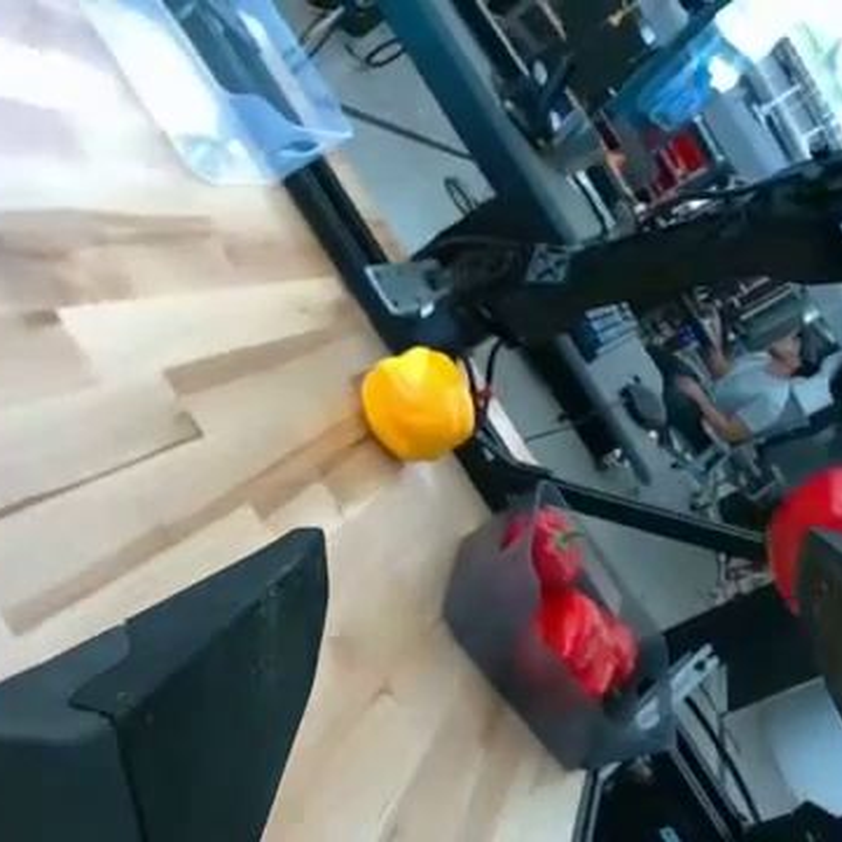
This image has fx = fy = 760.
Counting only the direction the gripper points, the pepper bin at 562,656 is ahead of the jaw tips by 34.4 centimetres.
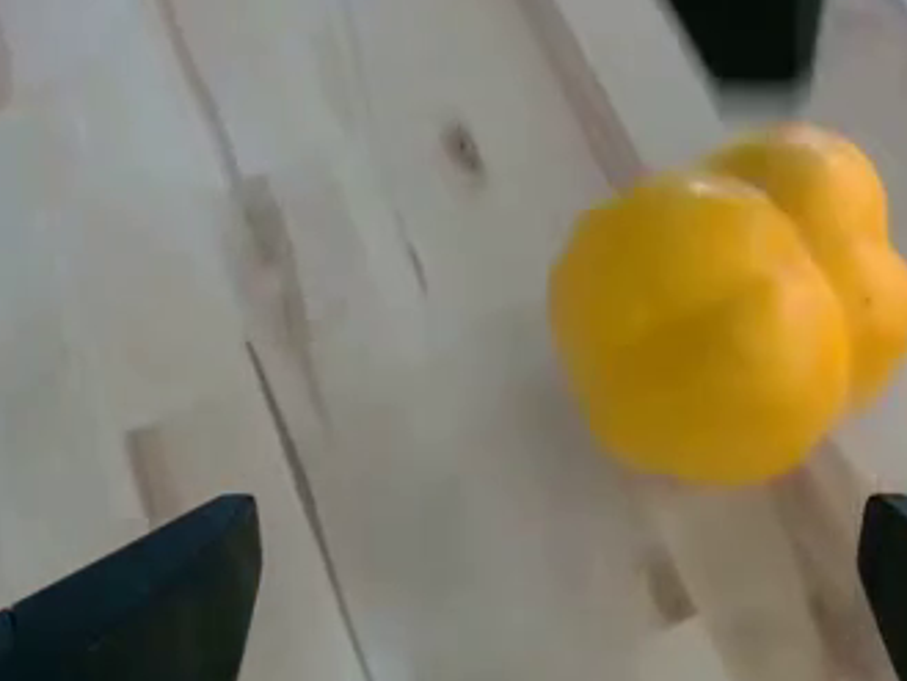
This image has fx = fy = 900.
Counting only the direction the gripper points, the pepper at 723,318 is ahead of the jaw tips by 7.3 centimetres.
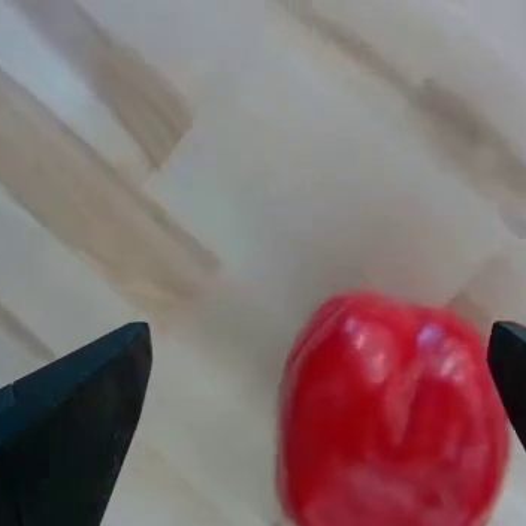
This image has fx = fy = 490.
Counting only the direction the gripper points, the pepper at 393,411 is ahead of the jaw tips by 1.6 centimetres.
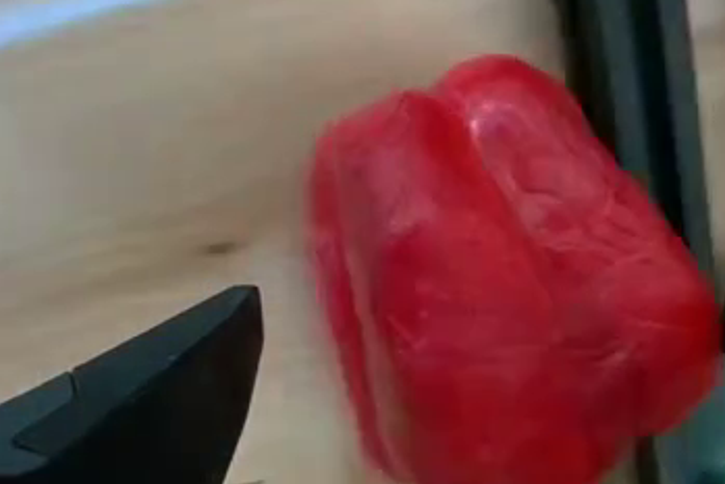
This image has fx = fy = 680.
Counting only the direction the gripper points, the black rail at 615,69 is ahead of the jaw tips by 5.3 centimetres.
